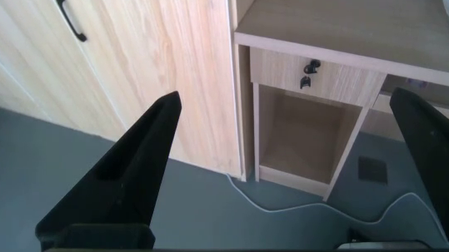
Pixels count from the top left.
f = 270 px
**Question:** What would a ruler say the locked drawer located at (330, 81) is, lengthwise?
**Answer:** Physically, the locked drawer located at (330, 81) is about 0.288 meters in length.

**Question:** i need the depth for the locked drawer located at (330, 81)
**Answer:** The locked drawer located at (330, 81) has a depth from the camera of 0.602 meters.

